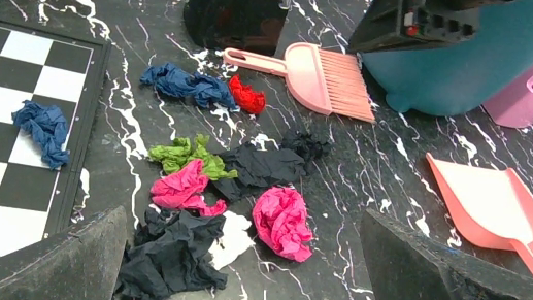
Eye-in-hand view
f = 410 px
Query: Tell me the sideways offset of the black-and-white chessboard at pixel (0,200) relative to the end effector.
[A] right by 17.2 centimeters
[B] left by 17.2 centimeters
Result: B
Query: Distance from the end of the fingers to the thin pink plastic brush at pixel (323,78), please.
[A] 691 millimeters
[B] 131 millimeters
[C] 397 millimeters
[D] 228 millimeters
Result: C
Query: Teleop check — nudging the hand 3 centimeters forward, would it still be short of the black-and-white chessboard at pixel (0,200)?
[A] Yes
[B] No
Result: A
